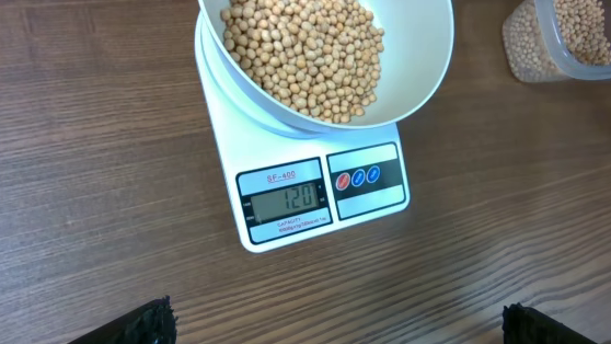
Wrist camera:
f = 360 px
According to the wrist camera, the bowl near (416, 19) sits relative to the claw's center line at 7.4cm up.
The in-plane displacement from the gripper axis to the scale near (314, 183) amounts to 2.7cm to the left and 4.5cm down.
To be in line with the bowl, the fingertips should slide 5.2cm to the right.
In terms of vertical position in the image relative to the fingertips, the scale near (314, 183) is further up.
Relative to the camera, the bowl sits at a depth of 26.9cm.
